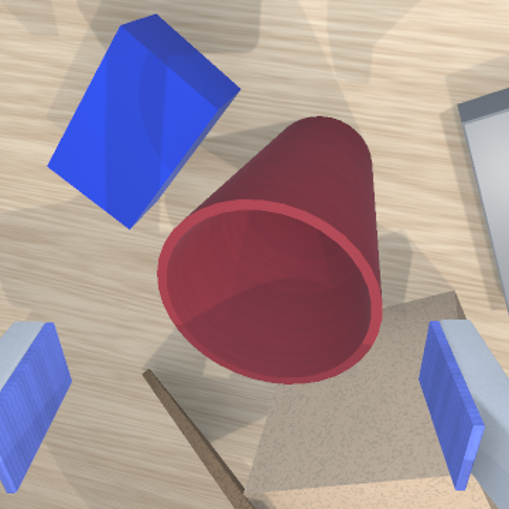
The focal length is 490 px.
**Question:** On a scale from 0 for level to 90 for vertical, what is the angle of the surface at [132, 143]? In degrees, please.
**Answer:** approx. 0°

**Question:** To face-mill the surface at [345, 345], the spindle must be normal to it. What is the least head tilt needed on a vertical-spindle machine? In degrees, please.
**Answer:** approx. 84°

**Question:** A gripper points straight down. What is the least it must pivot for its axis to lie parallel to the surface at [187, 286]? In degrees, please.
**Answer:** approx. 6°

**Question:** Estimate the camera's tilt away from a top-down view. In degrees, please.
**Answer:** approx. 37°

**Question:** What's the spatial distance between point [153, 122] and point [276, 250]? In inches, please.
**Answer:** approx. 2.9 inches

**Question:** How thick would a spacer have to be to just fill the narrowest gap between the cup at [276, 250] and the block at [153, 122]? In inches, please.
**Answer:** approx. 0.9 inches

